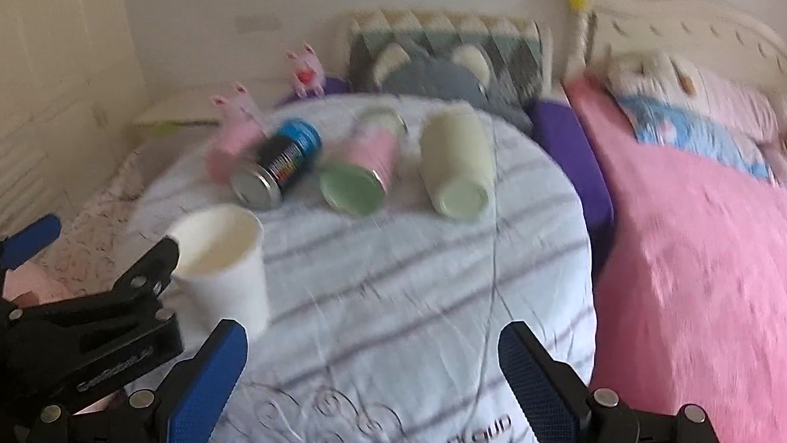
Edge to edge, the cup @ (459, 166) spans 7.6 centimetres.
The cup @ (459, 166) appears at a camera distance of 32.1 centimetres.
